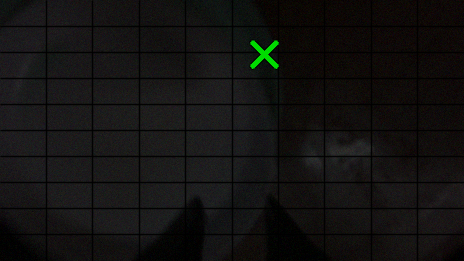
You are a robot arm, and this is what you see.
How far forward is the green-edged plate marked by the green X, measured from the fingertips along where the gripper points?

It's 8.5 cm.

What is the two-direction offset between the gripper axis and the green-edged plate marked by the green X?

Go 2.2 cm to the right and 5.3 cm up.

